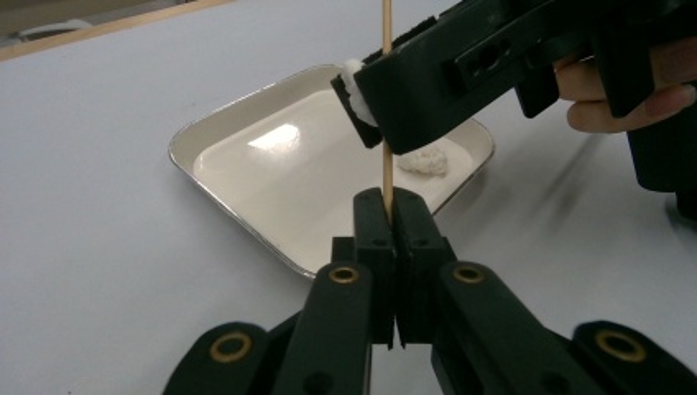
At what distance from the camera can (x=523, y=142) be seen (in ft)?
0.795

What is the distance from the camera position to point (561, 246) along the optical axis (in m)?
0.181

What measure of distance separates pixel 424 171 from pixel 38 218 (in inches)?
8.29

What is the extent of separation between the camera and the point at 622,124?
0.464ft

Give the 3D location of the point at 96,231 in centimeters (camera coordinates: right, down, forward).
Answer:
(-13.0, 1.7, 18.1)

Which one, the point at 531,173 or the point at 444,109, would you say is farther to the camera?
the point at 531,173

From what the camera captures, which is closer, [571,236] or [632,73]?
[632,73]

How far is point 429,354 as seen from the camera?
14.2 centimetres

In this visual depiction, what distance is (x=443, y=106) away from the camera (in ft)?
0.293

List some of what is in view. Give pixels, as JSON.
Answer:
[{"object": "thin wooden skewer", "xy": [388, 163]}]

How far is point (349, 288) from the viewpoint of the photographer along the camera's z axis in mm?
66

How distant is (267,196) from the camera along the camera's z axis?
0.199 m

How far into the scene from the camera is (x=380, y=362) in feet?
0.457

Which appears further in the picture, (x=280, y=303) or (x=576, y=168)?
(x=576, y=168)

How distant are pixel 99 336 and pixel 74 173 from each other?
0.379 feet

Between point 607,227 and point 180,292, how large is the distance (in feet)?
0.714

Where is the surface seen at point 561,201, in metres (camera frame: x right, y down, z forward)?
(0.121, 0.002, 0.203)

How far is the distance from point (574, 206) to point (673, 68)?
0.307ft
